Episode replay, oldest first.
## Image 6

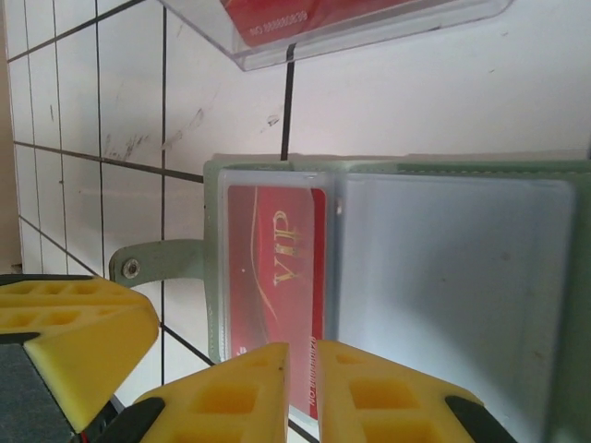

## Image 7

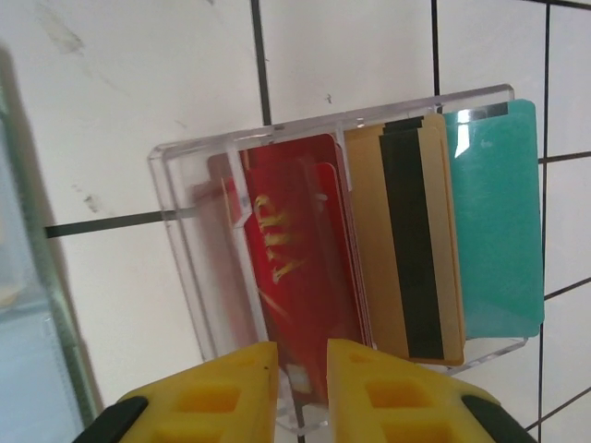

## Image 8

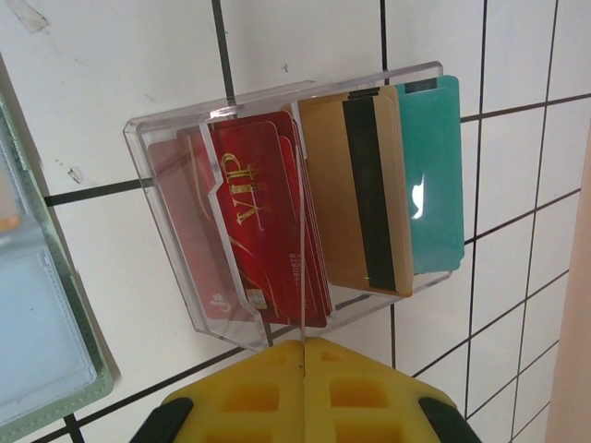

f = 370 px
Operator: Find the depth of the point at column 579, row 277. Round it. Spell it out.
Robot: Forty-four centimetres.
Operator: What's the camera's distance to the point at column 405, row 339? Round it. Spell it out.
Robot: Twenty-eight centimetres.
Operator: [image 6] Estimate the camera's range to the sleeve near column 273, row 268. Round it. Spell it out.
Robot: Fourteen centimetres.
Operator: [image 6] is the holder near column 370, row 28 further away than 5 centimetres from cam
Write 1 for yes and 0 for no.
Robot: 1
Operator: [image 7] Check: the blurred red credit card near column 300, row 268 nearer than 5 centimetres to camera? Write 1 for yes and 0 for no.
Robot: 0
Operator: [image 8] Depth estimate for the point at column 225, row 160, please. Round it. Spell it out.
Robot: Fourteen centimetres.
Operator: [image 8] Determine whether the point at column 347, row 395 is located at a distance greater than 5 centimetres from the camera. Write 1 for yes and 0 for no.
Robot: 1
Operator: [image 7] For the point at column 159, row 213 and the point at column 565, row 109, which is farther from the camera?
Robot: The point at column 565, row 109.
